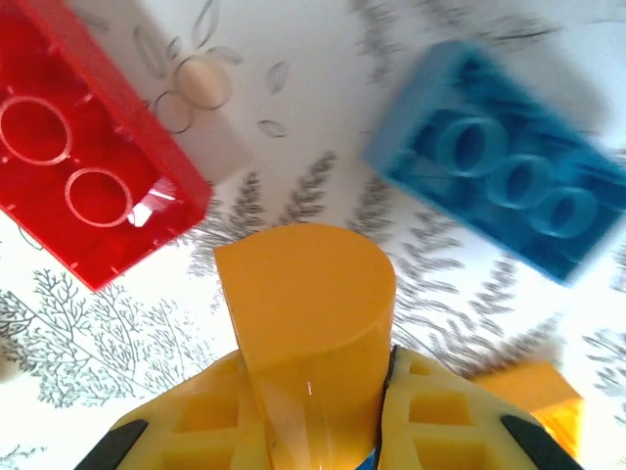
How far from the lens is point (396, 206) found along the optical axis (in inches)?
4.37

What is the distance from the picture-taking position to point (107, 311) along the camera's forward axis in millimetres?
113

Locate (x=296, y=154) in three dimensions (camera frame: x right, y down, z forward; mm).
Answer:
(-5, -22, 101)

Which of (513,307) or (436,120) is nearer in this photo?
(436,120)

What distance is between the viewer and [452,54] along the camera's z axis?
0.07m

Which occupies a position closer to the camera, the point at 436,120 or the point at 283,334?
the point at 283,334

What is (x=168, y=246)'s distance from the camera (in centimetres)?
10.7

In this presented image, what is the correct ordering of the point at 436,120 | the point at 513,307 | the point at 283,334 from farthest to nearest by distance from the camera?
the point at 513,307 > the point at 436,120 > the point at 283,334

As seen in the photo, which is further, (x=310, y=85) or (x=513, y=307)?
(x=513, y=307)

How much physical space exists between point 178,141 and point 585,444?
0.21m

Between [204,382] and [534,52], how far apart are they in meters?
0.11

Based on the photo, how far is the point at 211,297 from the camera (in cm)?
11.5

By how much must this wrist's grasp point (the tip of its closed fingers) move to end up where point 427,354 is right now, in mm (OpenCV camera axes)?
(38, 8, 43)

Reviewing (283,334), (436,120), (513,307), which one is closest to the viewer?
(283,334)

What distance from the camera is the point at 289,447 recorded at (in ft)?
0.23

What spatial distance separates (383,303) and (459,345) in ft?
0.28

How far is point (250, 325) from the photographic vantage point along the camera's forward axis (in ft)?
0.21

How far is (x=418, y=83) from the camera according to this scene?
8.5 centimetres

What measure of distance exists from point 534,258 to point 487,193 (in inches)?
0.95

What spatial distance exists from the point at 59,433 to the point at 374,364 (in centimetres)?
12.5

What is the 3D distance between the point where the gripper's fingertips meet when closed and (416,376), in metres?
0.03

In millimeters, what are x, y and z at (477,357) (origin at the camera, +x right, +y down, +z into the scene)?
(60, 45, 140)

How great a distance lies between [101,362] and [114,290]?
0.03 m

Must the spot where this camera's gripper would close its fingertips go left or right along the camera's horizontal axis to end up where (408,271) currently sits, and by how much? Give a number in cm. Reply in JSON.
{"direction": "right", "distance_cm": 2.7}

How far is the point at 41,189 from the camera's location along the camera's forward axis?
3.04 inches

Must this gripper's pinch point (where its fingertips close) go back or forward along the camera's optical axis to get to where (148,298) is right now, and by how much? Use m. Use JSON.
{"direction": "forward", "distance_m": 0.019}

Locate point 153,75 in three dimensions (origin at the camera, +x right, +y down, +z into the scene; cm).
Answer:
(-3.8, -3.8, 8.9)
